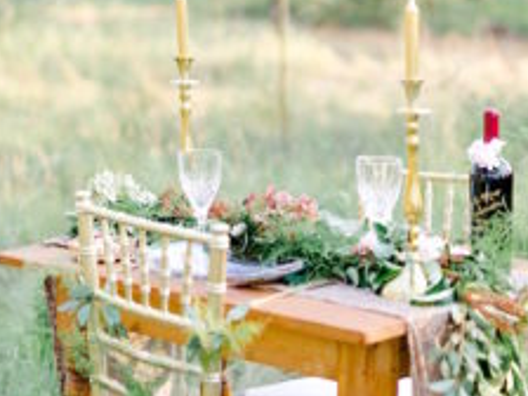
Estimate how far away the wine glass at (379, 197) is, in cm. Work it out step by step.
Endpoints: (377, 155), (377, 241)
Actual span ≈ 16.2 cm
Span in pixels = 241 - 155 = 86 px
Focal length ≈ 1420 px
Depth = focal length · actual span / span in pixels = 1420 · 16.2 / 86 = 267.5 cm
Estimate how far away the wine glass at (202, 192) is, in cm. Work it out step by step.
Endpoints: (199, 148), (199, 226)
Actual span ≈ 15.5 cm
Span in pixels = 226 - 148 = 78 px
Depth = focal length · actual span / span in pixels = 1420 · 15.5 / 78 = 282.2 cm
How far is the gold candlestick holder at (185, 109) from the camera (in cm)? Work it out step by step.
Endpoints: (185, 57), (185, 151)
Actual span ≈ 20.8 cm
Span in pixels = 151 - 57 = 94 px
Depth = focal length · actual span / span in pixels = 1420 · 20.8 / 94 = 314.2 cm
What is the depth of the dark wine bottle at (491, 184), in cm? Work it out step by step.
Endpoints: (490, 107), (490, 232)
Actual span ≈ 23.4 cm
Span in pixels = 232 - 107 = 125 px
Depth = focal length · actual span / span in pixels = 1420 · 23.4 / 125 = 265.8 cm
